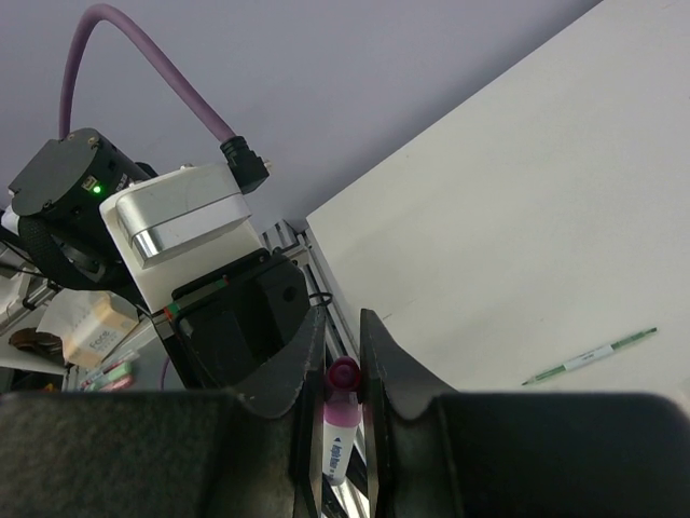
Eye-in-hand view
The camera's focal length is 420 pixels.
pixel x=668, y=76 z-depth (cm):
55.2
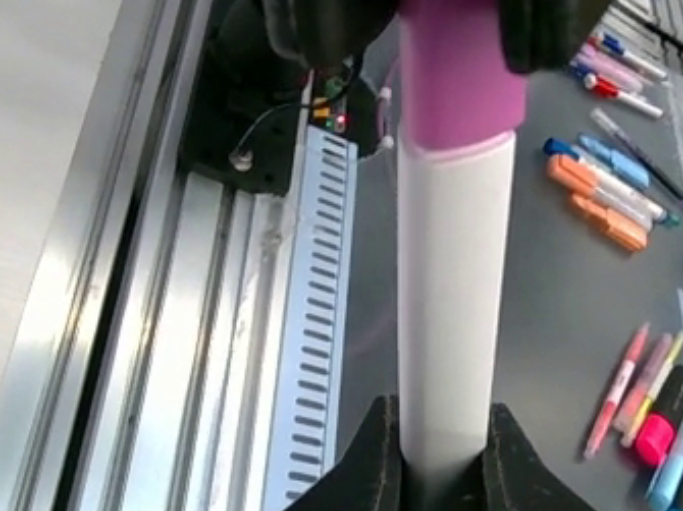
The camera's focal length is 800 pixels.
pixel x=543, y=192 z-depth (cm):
66.3
